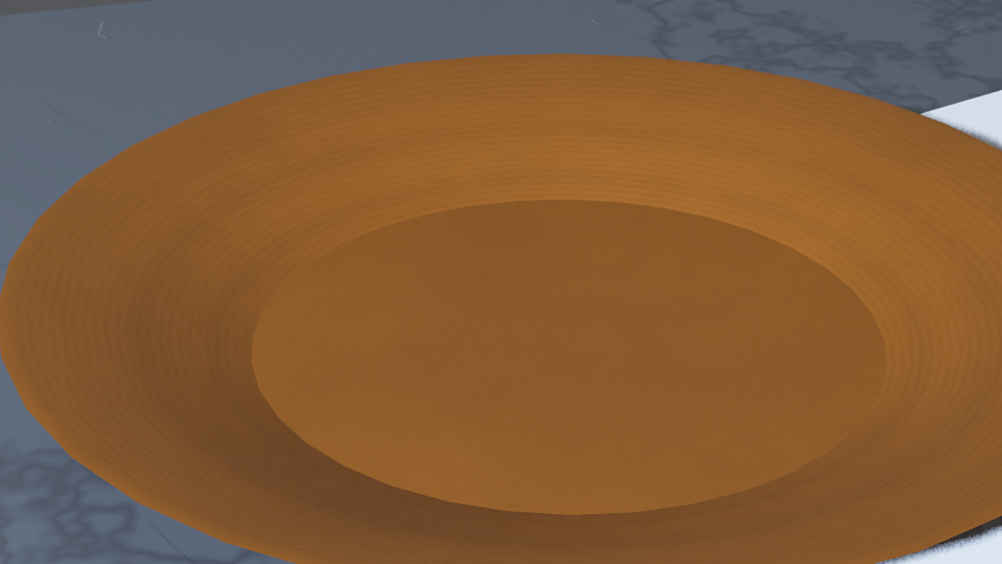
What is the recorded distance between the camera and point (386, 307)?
1.401 feet

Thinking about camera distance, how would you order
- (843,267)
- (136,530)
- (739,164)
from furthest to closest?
(739,164), (843,267), (136,530)

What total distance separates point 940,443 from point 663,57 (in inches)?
7.85

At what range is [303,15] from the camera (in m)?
0.575

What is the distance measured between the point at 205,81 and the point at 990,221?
0.198m

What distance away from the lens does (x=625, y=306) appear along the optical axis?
427mm

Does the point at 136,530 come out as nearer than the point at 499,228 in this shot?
Yes

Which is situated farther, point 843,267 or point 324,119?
point 324,119

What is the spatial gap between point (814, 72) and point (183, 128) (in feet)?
0.532

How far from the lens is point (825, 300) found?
429mm

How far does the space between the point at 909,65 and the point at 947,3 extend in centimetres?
4.5

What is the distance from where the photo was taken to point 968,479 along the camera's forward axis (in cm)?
35.3

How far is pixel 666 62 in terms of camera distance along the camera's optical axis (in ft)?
1.627

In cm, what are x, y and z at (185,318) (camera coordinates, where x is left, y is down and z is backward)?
(5.8, 0.7, -41.4)

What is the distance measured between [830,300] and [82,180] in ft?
0.488

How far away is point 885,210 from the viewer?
0.449 meters

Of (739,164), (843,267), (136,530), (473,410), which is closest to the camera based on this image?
(136,530)

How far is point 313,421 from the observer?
1.281 feet

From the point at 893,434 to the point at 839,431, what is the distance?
1.1 centimetres

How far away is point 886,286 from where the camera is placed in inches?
16.93

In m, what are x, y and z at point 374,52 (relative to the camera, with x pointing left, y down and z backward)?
(0.031, -0.057, -0.552)

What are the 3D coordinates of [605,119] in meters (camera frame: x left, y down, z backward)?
(-0.023, -0.035, -0.484)
